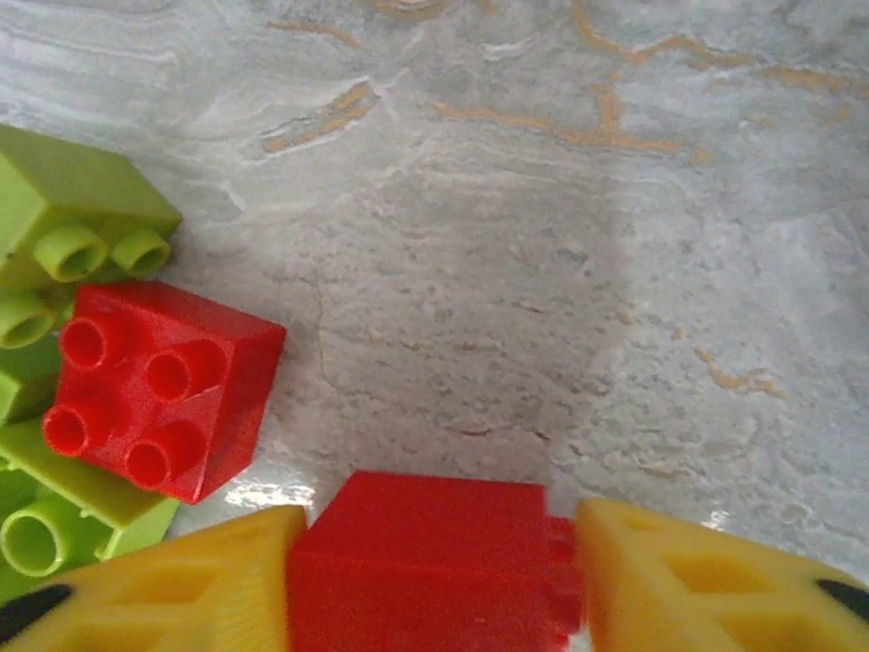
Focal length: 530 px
In the direction the gripper is pointing, how far off is the green brick located at (31, 367)? Roughly is fine. Answer: about 19 mm
How far off is the lime green lego located at (71, 515) from the hand's fingertips? Roughly is fine. Answer: about 68 mm
How should I move, left or right, to get my gripper in line with the green brick located at (31, 367)? Answer: left
